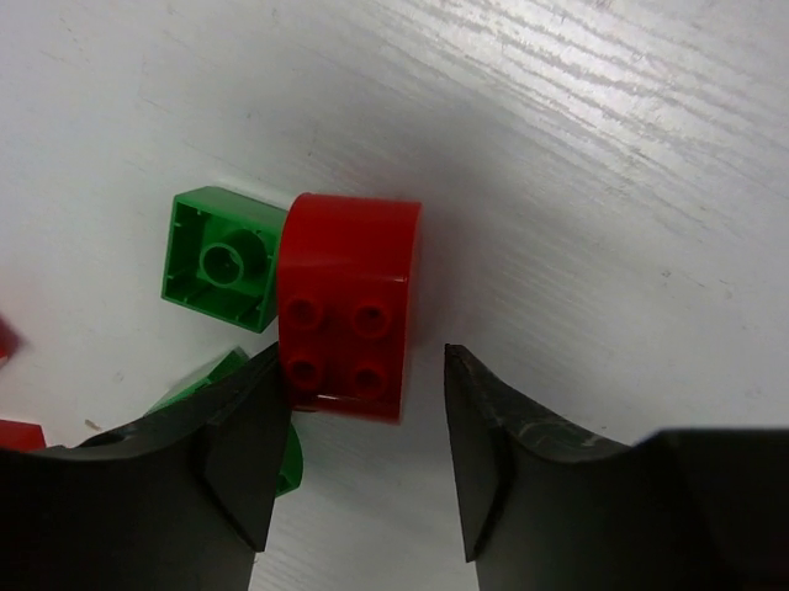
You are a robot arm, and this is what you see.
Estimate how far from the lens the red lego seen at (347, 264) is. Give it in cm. That's 11.2 cm.
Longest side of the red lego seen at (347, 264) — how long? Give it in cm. 5.5 cm end to end.
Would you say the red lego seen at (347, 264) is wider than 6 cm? no
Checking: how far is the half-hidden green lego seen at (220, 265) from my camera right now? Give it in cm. Maybe 13.9 cm.
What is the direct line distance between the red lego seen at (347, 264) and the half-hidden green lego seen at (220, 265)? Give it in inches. roughly 1.9 in
